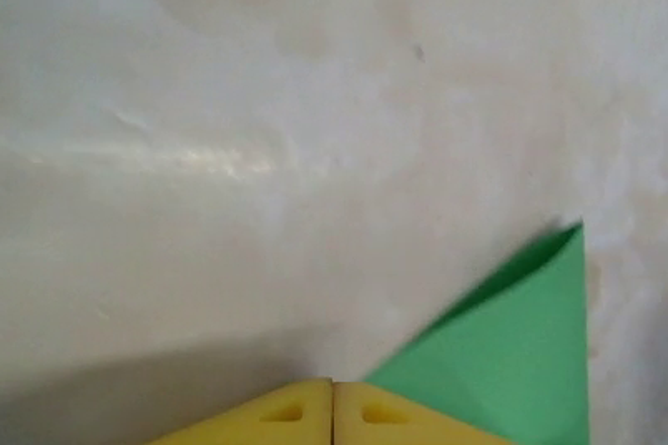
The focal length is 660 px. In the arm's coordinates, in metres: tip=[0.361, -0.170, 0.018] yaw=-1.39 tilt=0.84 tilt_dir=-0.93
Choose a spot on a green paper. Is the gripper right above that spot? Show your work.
Green paper: pixel (499, 364)
Spot straight below the gripper: (314, 404)
Gap right in the picture ≈ 0.047 m
Gap up in the picture ≈ -0.006 m (measured parallel to the ground, though from here the point appears above the landing spot)
Picture right, in the arm's axes = (cos(yaw), sin(yaw)) = (cos(-1.39), sin(-1.39)) = (0.180, -0.984)
Picture up, in the arm's axes = (-sin(yaw), cos(yaw)) = (0.984, 0.180)
Move = gap right × picture right + gap up × picture up = 0.047 × (0.180, -0.984) + (-0.006) × (0.984, 0.180) = (0.003, -0.047) m
Target = tip + move = (0.361, -0.170) + (0.003, -0.047) = (0.364, -0.217) m
Length of the move = √(0.003² + (-0.047)²) = 0.047 m
Lined up (within 0.02 m)? 0.047 ≥ 0.02, so no
